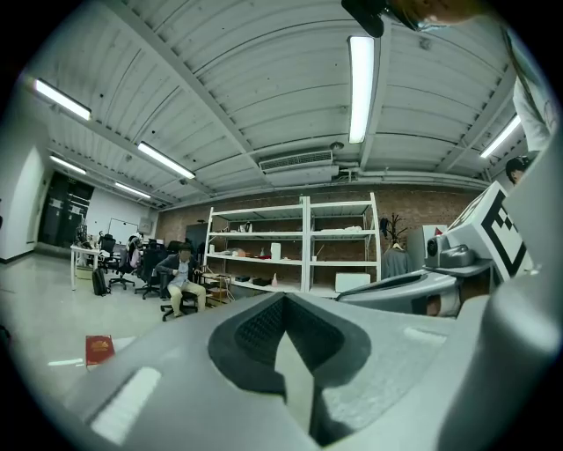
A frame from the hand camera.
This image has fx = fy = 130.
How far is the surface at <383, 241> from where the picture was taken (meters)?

1.974 m

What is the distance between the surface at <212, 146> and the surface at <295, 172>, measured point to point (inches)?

60.2 in

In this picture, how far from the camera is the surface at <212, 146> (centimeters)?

195.2 cm

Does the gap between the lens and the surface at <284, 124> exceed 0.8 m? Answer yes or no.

Yes

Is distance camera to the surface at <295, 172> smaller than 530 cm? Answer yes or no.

Yes

